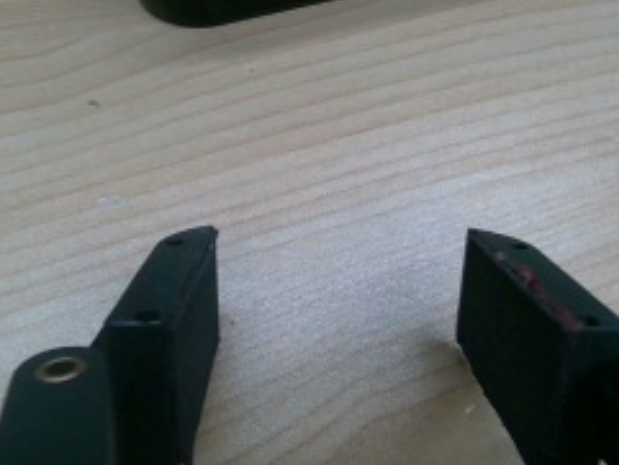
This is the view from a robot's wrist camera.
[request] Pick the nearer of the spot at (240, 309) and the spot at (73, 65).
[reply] the spot at (240, 309)
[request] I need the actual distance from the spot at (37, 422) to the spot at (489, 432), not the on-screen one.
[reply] 0.079 m
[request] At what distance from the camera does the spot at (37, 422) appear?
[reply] 0.056 m
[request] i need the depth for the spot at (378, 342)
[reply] 0.110 m
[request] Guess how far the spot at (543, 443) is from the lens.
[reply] 0.073 m
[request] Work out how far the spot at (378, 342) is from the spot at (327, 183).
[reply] 0.040 m
